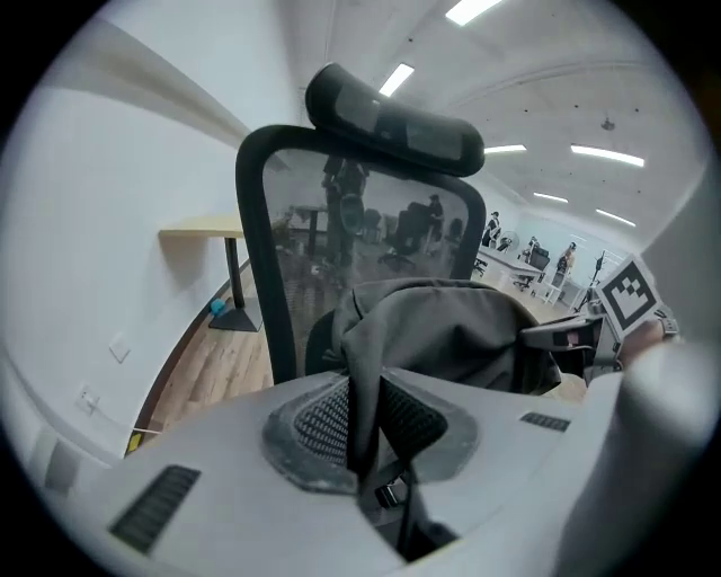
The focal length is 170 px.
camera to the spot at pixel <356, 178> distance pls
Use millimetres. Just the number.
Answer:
271
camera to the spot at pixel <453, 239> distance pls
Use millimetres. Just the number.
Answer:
374
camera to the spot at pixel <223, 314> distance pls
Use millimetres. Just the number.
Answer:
1066
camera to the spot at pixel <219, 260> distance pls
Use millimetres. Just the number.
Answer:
1212
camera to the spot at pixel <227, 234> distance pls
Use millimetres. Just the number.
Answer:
645
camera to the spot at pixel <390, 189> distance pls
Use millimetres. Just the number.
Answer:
299
